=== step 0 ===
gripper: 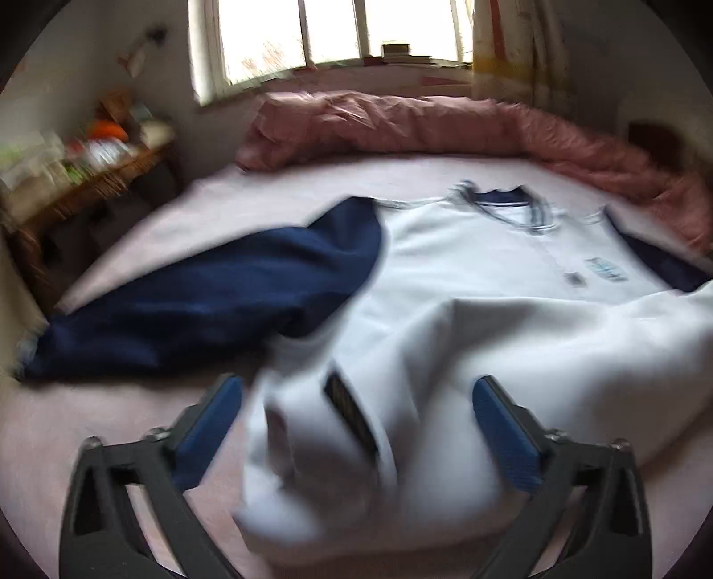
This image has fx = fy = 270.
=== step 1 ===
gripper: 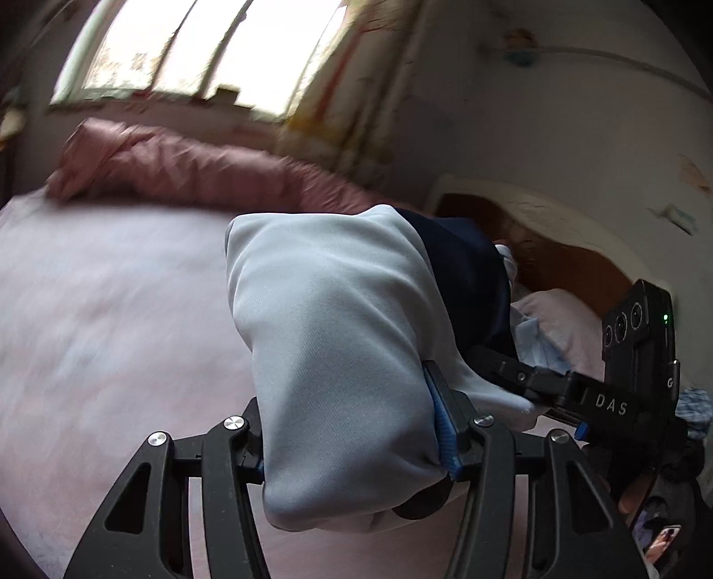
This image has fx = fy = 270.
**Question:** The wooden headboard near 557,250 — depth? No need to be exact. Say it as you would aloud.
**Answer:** Ninety-six centimetres.

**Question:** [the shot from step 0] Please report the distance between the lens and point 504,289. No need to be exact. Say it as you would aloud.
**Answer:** Twenty-three centimetres.

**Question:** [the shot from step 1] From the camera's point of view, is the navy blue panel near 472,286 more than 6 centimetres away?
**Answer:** Yes.

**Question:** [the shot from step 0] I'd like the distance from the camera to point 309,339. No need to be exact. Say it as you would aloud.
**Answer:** Nineteen centimetres.

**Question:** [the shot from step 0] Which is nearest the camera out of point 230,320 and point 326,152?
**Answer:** Point 230,320.

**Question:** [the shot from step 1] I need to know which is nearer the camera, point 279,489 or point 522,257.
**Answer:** Point 279,489.

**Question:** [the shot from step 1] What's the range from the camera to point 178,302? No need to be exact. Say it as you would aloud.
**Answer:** Thirty-three centimetres.

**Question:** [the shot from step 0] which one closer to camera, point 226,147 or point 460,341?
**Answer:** Point 460,341.

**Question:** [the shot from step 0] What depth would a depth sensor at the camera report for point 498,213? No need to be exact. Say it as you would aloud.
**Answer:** Thirty-eight centimetres.

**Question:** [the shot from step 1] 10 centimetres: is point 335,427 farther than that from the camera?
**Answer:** No.

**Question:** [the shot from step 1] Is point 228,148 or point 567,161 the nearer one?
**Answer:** Point 228,148.

